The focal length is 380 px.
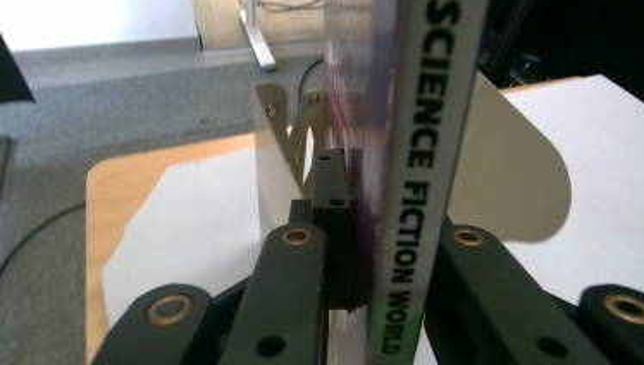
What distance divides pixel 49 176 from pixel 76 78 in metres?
0.53

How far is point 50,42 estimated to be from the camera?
1.49 m

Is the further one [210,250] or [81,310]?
[81,310]

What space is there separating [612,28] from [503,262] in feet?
4.95

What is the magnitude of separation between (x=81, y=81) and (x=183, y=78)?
37.7 cm

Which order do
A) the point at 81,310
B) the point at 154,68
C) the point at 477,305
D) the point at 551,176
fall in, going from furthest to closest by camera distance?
the point at 154,68 → the point at 81,310 → the point at 551,176 → the point at 477,305

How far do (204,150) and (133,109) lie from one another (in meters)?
1.16

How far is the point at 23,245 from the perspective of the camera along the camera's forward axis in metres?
1.03

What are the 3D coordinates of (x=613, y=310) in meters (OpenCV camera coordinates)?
(0.047, 0.021, 0.058)

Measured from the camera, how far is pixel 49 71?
60.01 inches

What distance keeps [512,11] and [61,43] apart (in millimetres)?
1821

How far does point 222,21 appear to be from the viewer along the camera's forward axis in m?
1.91

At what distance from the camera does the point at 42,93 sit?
143.7 cm

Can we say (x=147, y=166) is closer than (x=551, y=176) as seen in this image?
No

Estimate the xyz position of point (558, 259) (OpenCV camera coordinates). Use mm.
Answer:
(240, 78, 366)

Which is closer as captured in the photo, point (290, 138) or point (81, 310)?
point (290, 138)

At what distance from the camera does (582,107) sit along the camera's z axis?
54.9 centimetres

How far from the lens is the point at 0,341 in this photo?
0.88m

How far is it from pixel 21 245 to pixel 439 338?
50.18 inches

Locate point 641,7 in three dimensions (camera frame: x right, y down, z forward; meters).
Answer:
(0.949, -0.519, 1.067)

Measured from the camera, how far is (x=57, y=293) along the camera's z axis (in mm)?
961

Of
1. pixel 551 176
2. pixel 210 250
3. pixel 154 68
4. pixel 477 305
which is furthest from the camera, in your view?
pixel 154 68

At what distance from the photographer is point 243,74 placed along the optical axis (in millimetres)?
1638
